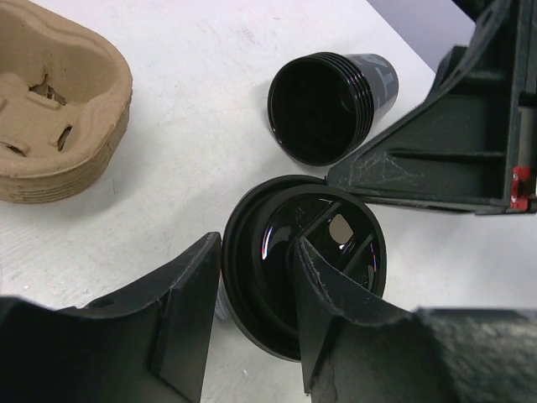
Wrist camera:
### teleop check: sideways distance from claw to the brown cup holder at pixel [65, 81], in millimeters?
122 to the left

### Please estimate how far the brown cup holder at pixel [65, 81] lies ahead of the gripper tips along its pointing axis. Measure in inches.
4.1

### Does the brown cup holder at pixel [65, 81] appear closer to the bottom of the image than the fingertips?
no

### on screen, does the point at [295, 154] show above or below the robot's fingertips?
above

